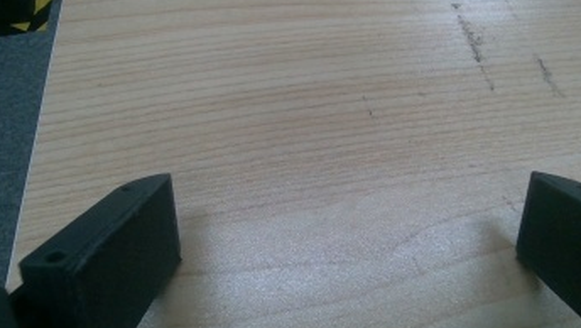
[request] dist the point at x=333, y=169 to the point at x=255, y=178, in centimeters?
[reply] 2.3cm.
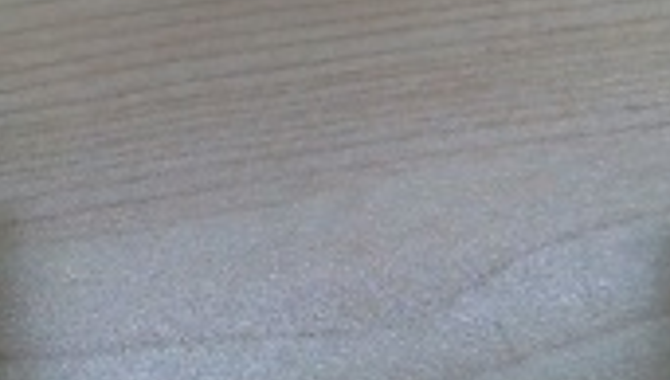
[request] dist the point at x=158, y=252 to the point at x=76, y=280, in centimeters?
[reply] 1.0cm.
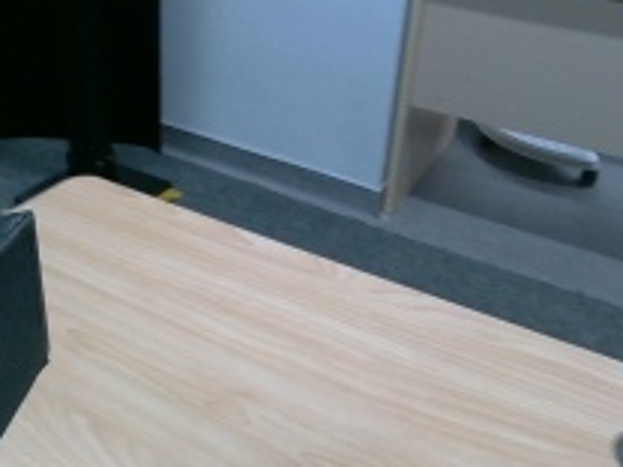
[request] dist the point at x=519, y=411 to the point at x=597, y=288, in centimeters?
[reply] 123.0cm.
